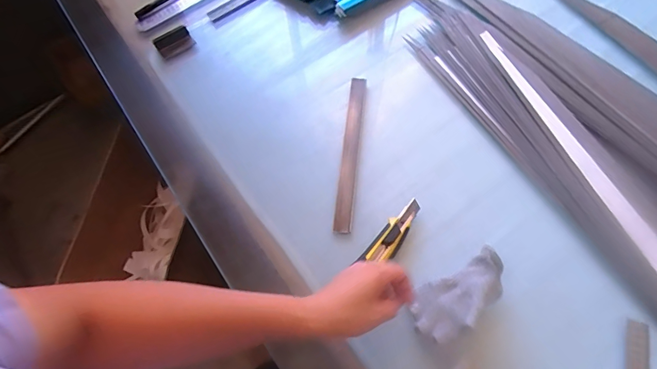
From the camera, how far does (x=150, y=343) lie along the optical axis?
1.172 feet

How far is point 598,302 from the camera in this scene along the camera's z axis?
1.783 ft

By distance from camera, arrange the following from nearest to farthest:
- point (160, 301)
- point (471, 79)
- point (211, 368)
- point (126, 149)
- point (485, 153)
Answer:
point (160, 301), point (485, 153), point (471, 79), point (126, 149), point (211, 368)

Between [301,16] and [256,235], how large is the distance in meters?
0.494

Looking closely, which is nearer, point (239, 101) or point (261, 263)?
point (261, 263)

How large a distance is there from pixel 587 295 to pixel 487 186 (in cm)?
20.0

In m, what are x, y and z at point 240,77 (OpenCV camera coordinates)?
(-0.175, -0.214, 0.795)

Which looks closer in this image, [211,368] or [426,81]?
[426,81]

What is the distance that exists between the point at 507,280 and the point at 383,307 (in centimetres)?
23.7

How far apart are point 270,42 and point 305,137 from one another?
22.3cm

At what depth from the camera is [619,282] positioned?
0.554 meters

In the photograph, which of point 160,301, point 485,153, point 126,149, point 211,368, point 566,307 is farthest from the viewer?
point 211,368

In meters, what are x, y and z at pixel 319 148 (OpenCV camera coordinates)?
(-0.015, -0.064, 0.709)

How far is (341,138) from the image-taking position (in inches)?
27.12

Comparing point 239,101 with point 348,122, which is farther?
point 239,101

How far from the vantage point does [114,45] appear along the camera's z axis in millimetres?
950

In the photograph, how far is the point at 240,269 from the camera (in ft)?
1.987

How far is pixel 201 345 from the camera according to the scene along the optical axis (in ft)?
1.271

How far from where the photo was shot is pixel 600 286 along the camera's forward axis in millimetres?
553

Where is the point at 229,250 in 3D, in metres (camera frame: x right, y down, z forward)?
(-0.149, 0.099, 0.598)

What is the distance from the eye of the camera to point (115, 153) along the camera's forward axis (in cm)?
110.2

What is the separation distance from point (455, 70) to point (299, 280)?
1.569ft
